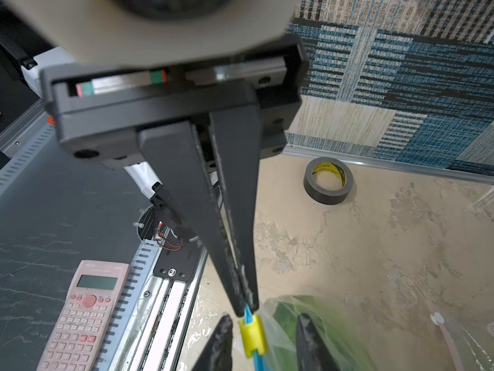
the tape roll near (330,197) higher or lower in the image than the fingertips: higher
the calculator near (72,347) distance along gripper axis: 14.7 centimetres
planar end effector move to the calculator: left 28.6 centimetres and down 24.2 centimetres
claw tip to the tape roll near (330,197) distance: 42.1 centimetres
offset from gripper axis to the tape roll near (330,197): right 13.6 centimetres and down 12.2 centimetres
